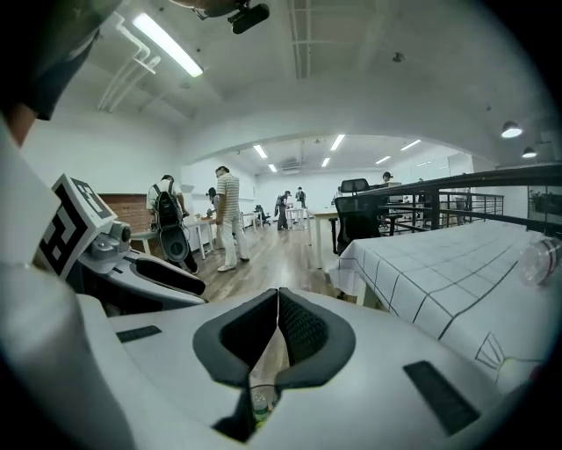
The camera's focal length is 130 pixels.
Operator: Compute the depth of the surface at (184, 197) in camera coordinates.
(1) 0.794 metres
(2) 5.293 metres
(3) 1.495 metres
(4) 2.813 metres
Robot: (4) 2.813 metres
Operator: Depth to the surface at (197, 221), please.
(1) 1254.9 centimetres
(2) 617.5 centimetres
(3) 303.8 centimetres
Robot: (3) 303.8 centimetres
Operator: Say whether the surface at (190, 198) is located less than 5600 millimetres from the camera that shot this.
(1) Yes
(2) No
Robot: (1) Yes
